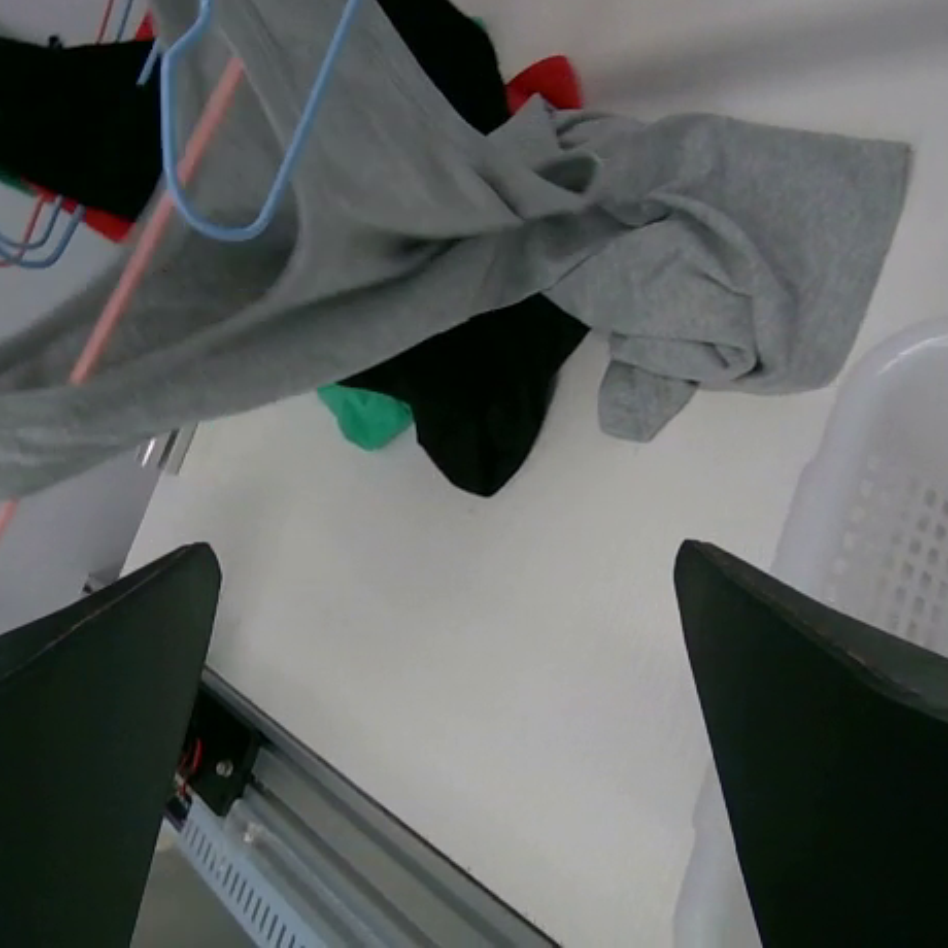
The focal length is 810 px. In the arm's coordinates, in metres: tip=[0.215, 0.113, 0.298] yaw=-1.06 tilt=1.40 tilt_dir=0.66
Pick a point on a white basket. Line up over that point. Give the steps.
White basket: at (946, 524)
Going straight down, the gripper lands at: (882, 728)
Offset right in the picture ~ 0.049 m
Offset up in the picture ~ 0.071 m
Picture right, in the arm's axes = (cos(yaw), sin(yaw)) = (cos(-1.06), sin(-1.06)) = (0.489, -0.872)
Picture up, in the arm's axes = (-sin(yaw), cos(yaw)) = (0.872, 0.489)
Move = offset right * picture right + offset up * picture up = 0.049 * (0.489, -0.872) + 0.071 * (0.872, 0.489) = (0.086, -0.008) m
New position = tip + move = (0.215, 0.113) + (0.086, -0.008) = (0.301, 0.105) m
Length of the move = sqrt(0.086**2 + (-0.008)**2) = 0.086 m
Lined up before the move (within 0.02 m)? 0.086 >= 0.02, so no
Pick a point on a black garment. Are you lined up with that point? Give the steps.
Black garment: at (66, 122)
Going straight down, the gripper lands at: (882, 728)
Offset right in the picture ~ -0.206 m
Offset up in the picture ~ 0.247 m
Picture right, in the arm's axes = (cos(yaw), sin(yaw)) = (cos(-1.06), sin(-1.06)) = (0.489, -0.872)
Picture up, in the arm's axes = (-sin(yaw), cos(yaw)) = (0.872, 0.489)
Move = offset right * picture right + offset up * picture up = -0.206 * (0.489, -0.872) + 0.247 * (0.872, 0.489) = (0.115, 0.300) m
New position = tip + move = (0.215, 0.113) + (0.115, 0.300) = (0.330, 0.413) m
Length of the move = sqrt(0.115**2 + 0.300**2) = 0.321 m
Lined up (within 0.02 m)? 0.321 >= 0.02, so no
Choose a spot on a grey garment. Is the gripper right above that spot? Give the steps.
Grey garment: at (419, 225)
Going straight down, the gripper lands at: (882, 728)
Offset right in the picture ~ -0.096 m
Offset up in the picture ~ 0.202 m
Picture right, in the arm's axes = (cos(yaw), sin(yaw)) = (cos(-1.06), sin(-1.06)) = (0.489, -0.872)
Picture up, in the arm's axes = (-sin(yaw), cos(yaw)) = (0.872, 0.489)
Move = offset right * picture right + offset up * picture up = -0.096 * (0.489, -0.872) + 0.202 * (0.872, 0.489) = (0.129, 0.182) m
New position = tip + move = (0.215, 0.113) + (0.129, 0.182) = (0.344, 0.295) m
Length of the move = sqrt(0.129**2 + 0.182**2) = 0.223 m
Lined up (within 0.02 m)? 0.223 >= 0.02, so no
